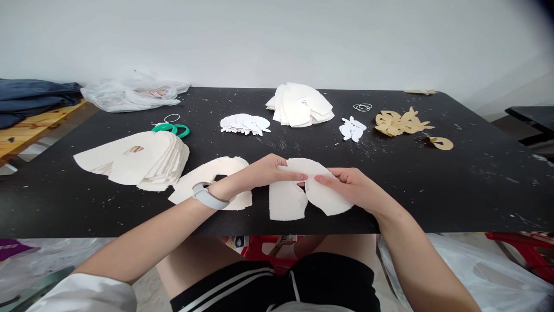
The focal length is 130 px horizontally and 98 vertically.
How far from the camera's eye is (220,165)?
296 mm

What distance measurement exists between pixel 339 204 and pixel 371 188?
5.8 cm

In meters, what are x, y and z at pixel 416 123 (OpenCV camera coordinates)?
(0.423, -0.129, 0.412)

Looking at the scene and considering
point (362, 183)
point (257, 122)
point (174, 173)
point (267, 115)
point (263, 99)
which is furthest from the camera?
point (263, 99)

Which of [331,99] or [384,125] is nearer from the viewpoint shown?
[384,125]

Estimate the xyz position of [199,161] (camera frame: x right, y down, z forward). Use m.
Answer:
(-0.180, 0.018, 0.306)

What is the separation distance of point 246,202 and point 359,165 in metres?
0.269

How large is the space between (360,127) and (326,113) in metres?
0.111

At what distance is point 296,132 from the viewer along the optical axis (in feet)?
1.234

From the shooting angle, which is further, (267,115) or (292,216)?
(267,115)

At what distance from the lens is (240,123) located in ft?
1.172

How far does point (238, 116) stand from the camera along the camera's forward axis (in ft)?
1.223

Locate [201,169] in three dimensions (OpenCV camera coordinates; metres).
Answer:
(-0.167, 0.040, 0.291)

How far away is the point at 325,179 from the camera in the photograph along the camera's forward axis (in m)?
0.224

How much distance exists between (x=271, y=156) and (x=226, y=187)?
99mm

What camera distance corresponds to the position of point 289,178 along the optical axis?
227 millimetres

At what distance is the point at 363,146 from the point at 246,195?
0.325 metres

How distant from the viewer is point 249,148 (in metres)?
0.336

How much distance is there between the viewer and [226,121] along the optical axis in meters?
0.381

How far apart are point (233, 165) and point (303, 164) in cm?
15.5

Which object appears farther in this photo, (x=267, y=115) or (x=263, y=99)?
(x=263, y=99)

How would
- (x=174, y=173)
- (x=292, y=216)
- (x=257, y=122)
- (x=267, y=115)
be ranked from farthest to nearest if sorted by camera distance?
(x=267, y=115) → (x=257, y=122) → (x=174, y=173) → (x=292, y=216)

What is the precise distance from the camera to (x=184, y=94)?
476 millimetres
